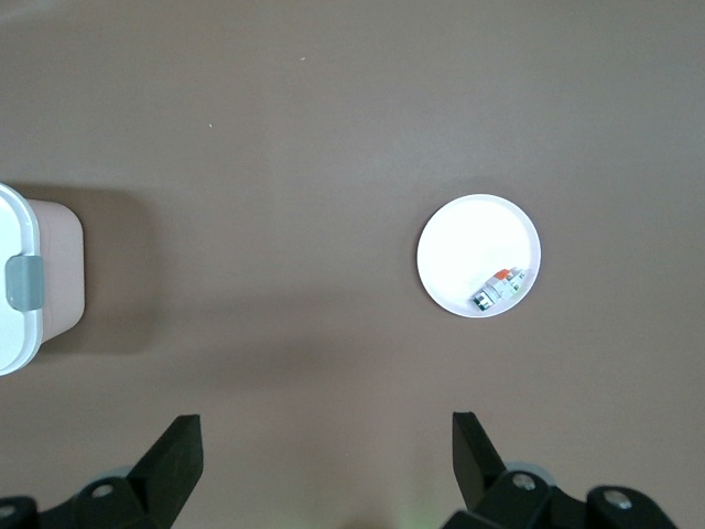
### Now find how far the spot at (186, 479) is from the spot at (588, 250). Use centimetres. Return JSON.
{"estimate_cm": 66.6}

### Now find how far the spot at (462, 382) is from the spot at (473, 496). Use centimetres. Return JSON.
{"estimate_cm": 57.7}

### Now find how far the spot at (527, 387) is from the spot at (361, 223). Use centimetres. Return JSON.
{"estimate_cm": 37.0}

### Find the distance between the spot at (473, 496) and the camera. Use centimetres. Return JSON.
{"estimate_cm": 12.5}

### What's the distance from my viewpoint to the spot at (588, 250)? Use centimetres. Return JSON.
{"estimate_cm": 65.0}

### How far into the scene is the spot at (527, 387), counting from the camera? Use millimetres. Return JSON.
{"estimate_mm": 675}

